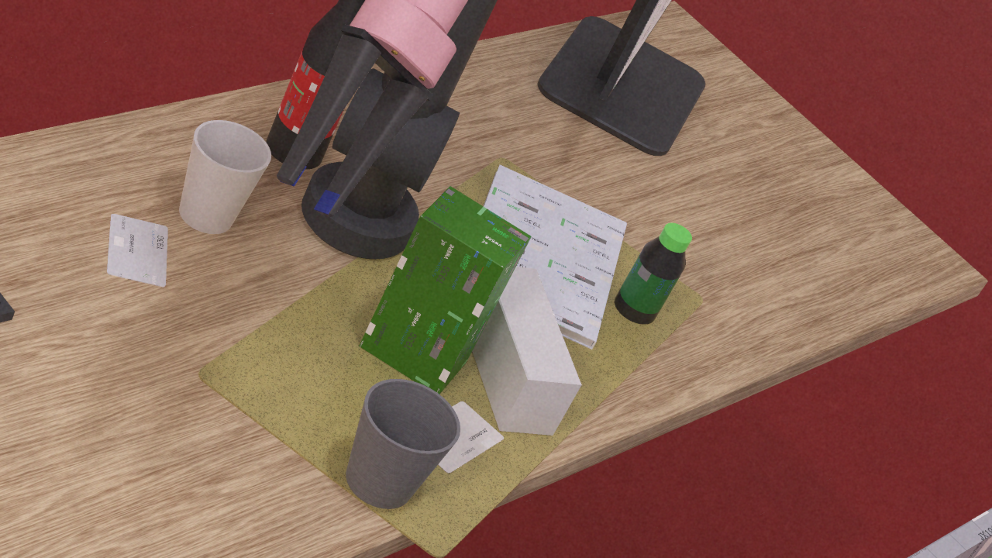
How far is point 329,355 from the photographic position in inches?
73.69

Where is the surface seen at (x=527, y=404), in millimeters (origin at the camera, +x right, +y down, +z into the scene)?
(28, 114, 1867)

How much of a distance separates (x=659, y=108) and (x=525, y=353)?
0.63m

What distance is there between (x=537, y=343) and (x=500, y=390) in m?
0.06

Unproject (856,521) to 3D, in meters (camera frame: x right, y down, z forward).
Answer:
(0.548, 0.369, 3.134)

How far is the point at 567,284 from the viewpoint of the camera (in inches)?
81.69

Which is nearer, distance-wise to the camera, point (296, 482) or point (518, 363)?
point (296, 482)

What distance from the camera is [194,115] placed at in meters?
2.07

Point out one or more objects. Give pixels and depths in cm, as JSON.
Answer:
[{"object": "box", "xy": [444, 290], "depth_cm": 182.8}, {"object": "block", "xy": [525, 359], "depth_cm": 186.1}]

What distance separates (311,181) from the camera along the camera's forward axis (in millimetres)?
2002

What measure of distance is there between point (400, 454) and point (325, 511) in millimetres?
87

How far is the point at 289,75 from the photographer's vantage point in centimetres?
344.6

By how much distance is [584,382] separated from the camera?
198.5 cm

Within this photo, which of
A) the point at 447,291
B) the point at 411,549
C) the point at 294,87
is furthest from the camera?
the point at 411,549

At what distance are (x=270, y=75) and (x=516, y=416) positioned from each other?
1.67 meters

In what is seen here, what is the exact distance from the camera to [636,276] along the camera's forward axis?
2.07 meters

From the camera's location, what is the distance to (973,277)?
2.42 meters
